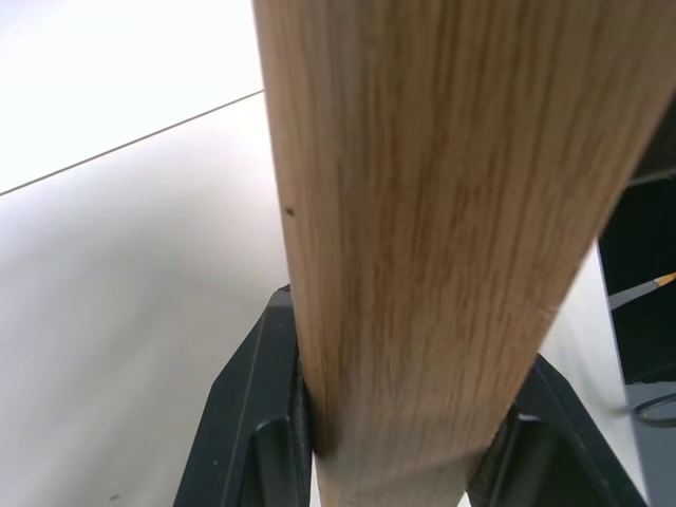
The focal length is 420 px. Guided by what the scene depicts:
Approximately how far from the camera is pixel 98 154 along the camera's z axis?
21.5 centimetres

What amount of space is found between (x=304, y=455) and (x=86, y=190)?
0.187 m

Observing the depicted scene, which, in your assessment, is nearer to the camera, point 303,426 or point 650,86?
point 650,86

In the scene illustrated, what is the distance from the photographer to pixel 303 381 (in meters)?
0.064

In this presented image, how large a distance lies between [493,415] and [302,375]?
0.094ft

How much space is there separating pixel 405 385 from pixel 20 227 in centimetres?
18.4

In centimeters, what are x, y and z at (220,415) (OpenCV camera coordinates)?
(-1.6, 2.2, 5.8)

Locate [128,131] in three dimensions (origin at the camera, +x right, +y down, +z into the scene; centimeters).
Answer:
(-11.8, -7.0, 23.5)

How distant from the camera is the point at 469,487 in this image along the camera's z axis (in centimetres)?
7.1

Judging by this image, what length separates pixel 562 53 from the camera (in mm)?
41

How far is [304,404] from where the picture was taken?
0.210ft

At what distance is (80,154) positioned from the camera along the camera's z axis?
8.24 inches

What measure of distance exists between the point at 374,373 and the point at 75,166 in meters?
0.209

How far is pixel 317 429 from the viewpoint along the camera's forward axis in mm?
67

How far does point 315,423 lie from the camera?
66 mm

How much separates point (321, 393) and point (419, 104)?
41 mm

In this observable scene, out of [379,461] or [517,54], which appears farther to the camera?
[379,461]

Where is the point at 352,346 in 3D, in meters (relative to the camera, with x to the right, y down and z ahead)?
(0.002, 0.012, 0.054)

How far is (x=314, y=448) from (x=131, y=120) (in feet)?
0.769

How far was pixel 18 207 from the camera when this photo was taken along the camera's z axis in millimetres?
176

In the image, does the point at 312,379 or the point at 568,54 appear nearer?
the point at 568,54
